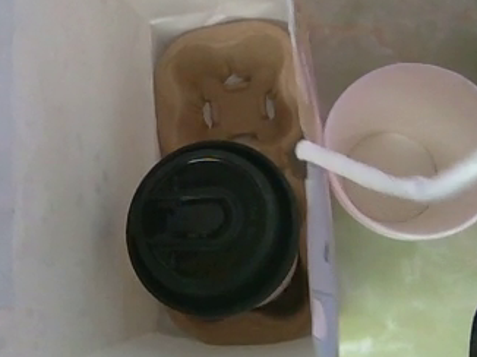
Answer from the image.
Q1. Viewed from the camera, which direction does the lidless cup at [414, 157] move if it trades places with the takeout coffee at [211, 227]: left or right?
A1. left

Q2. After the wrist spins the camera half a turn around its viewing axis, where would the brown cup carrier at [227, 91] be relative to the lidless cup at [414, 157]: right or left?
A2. right

